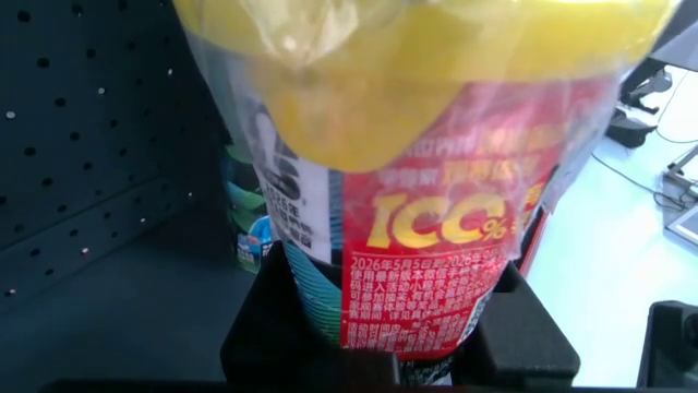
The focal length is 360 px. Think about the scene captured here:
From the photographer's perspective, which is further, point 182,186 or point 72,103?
point 182,186

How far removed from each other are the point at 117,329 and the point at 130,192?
0.107 metres

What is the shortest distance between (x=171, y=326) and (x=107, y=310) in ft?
0.167

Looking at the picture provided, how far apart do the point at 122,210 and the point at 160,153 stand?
0.057 meters

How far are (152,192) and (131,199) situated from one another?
0.059 feet

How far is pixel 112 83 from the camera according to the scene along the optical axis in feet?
0.794

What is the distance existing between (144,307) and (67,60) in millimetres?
183

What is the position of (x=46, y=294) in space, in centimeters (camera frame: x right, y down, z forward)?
(-23.3, 7.2, 27.2)

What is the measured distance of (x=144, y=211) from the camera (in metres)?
0.315

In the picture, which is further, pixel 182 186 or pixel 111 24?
pixel 182 186

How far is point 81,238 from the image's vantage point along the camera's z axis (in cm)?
27.9

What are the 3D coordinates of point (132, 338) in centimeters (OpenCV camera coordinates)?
(-16.2, 10.3, 26.3)

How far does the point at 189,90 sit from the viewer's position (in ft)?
0.956

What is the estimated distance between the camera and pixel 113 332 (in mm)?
264

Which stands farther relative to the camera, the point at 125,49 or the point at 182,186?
the point at 182,186

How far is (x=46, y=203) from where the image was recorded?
0.246 meters

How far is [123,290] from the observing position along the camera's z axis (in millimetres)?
288

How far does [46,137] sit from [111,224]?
0.297 feet

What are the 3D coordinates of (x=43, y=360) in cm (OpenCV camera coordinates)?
(-20.9, 10.9, 24.1)

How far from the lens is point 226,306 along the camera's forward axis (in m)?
0.298

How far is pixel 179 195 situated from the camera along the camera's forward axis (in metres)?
0.339
